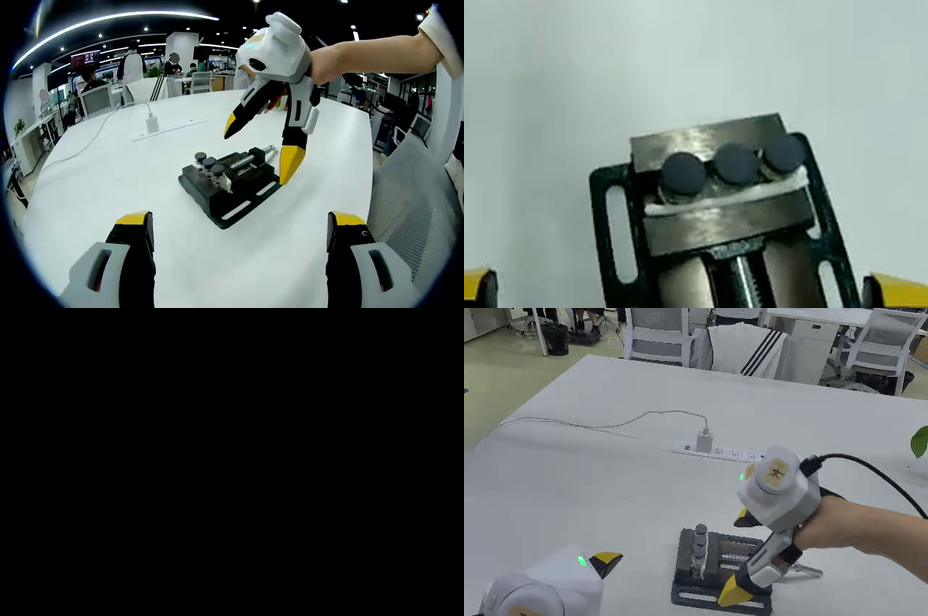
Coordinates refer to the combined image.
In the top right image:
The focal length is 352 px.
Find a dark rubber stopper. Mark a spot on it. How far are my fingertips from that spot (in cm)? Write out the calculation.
Where the fingertips would meet: at (679, 273), depth ≈ 12.5 cm
Dark rubber stopper: at (683, 174), depth ≈ 13.9 cm
Forward = object depth - fingertip depth = 13.9 - 12.5 = 1.4 cm
Right of the fingertips ≈ 0.2 cm
Down from the fingertips ≈ -3.7 cm
Straight-line distance = √(forward² + right² + down²) = √(1.4² + 0.2² + (-3.7)²) = 4.0 cm
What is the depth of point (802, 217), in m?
0.147
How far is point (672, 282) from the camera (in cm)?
15.0
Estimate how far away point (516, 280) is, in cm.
17.1
